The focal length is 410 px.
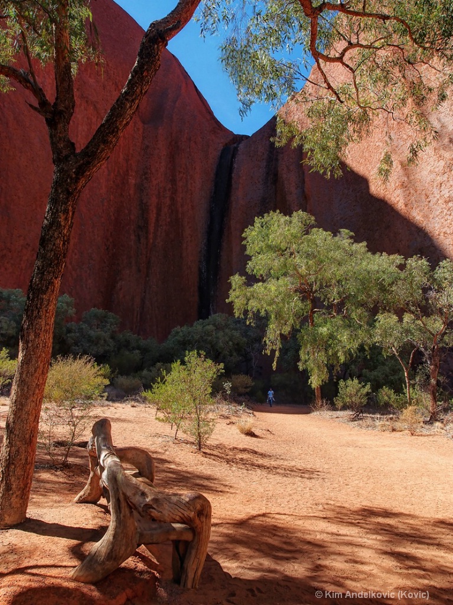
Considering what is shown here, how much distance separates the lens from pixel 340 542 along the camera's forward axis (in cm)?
352

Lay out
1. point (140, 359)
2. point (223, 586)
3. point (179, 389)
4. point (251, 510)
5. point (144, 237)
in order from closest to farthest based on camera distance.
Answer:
point (223, 586)
point (251, 510)
point (179, 389)
point (140, 359)
point (144, 237)

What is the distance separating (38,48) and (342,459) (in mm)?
8302

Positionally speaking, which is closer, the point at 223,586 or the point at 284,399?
the point at 223,586

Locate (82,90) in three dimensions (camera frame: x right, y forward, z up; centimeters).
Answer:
(-930, 2619, 1367)

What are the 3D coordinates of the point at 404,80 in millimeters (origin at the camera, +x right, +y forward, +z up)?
(3282, 7488, 4105)

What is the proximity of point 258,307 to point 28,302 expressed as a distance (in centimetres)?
1292

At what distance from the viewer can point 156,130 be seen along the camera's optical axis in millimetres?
31484

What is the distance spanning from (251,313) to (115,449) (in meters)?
13.1

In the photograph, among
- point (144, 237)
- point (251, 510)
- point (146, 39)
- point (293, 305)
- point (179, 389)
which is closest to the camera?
point (146, 39)

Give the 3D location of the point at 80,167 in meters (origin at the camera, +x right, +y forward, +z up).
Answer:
(-1.23, 3.40, 1.13)

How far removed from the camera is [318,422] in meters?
13.1

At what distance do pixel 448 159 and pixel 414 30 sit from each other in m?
15.2

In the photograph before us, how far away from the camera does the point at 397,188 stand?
71.2 ft

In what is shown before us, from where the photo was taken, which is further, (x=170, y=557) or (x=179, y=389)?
(x=179, y=389)

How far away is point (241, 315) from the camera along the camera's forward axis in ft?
56.7

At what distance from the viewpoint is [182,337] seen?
2191 cm

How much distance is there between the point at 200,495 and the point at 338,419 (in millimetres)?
12538

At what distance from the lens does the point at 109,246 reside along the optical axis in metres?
27.5

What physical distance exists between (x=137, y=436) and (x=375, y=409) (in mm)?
12033

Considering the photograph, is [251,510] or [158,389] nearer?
[251,510]

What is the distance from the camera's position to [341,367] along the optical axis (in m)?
21.2

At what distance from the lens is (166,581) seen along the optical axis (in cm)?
248
